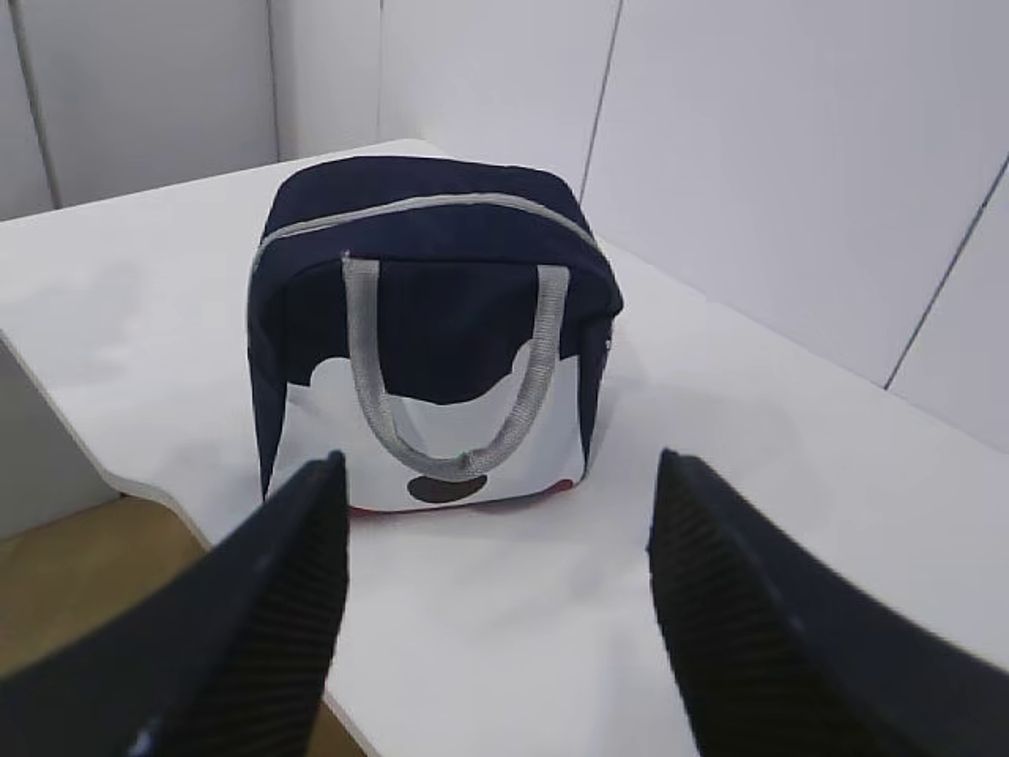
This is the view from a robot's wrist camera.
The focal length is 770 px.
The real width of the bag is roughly 0.241m.
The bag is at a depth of 0.440m.
